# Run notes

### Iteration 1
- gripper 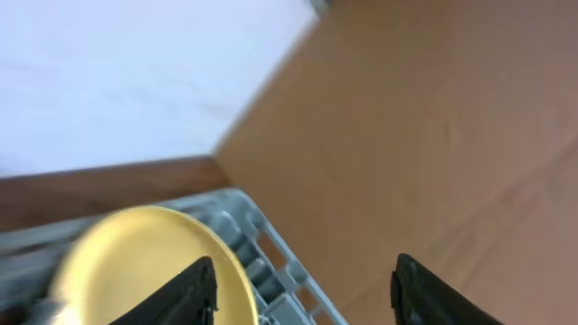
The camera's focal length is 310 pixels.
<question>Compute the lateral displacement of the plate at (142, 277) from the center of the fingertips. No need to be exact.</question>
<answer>143 mm to the left</answer>
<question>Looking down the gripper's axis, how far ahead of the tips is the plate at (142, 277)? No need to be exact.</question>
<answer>about 139 mm</answer>

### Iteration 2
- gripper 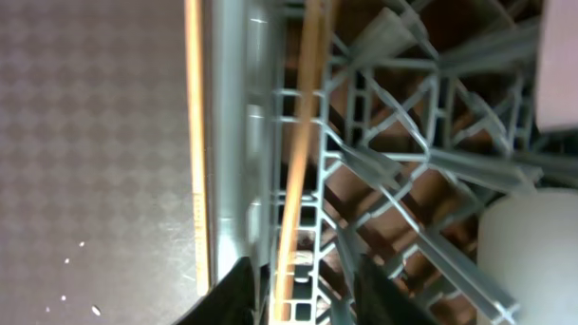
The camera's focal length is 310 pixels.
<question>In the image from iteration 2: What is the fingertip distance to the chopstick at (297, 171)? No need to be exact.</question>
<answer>about 99 mm</answer>

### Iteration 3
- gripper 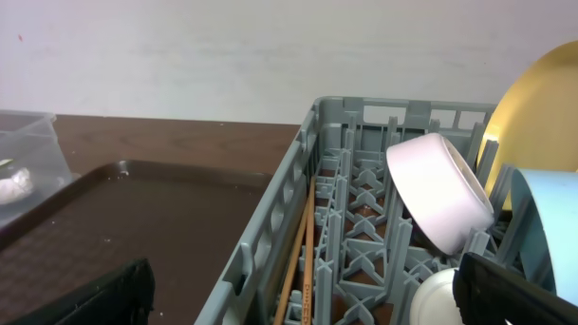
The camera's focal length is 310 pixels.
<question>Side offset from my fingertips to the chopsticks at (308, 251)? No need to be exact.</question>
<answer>9 mm to the right</answer>
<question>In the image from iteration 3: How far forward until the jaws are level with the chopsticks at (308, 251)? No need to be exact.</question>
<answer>about 172 mm</answer>
